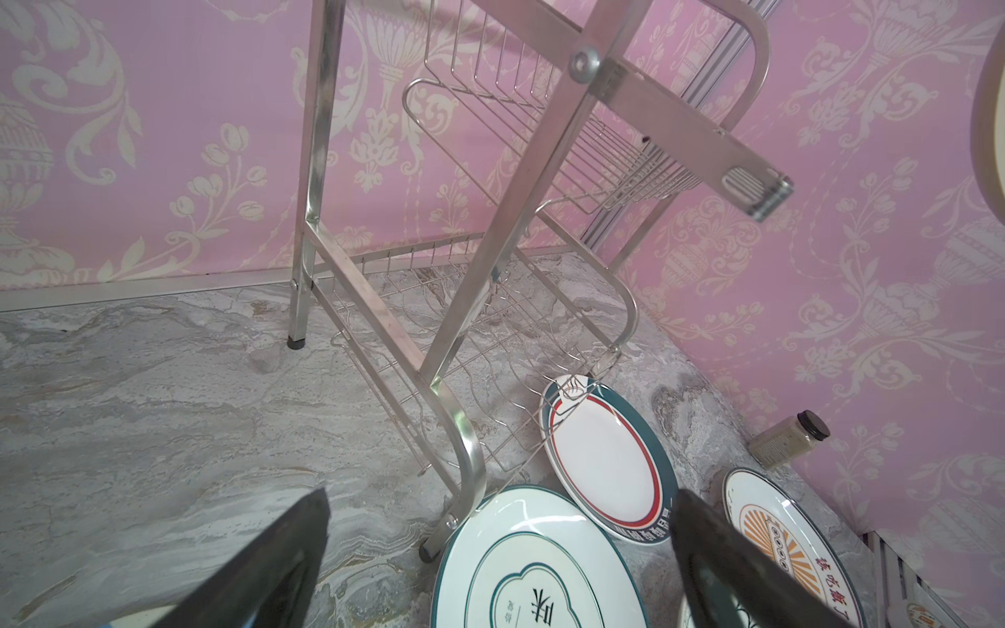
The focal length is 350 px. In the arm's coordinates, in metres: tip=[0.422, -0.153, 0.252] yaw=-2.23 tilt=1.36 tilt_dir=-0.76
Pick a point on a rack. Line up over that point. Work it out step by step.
Rack: pixel (669, 116)
Going straight down, the gripper lands: below the picture
Offset right in the picture ≈ 0.022 m
Offset up in the picture ≈ 0.088 m
Picture right, in the arm's axes = (cos(yaw), sin(yaw)) = (cos(-2.23), sin(-2.23)) = (-0.612, -0.790)
Picture up, in the arm's axes = (-sin(yaw), cos(yaw)) = (0.790, -0.612)
Move = offset right × picture right + offset up × picture up = 0.022 × (-0.612, -0.790) + 0.088 × (0.790, -0.612) = (0.056, -0.071) m
Goal = tip + move = (0.422, -0.153) + (0.056, -0.071) = (0.478, -0.224) m
Length of the move = √(0.056² + (-0.071)²) = 0.090 m
Already lined up (within 0.02 m)? 0.090 ≥ 0.02, so no
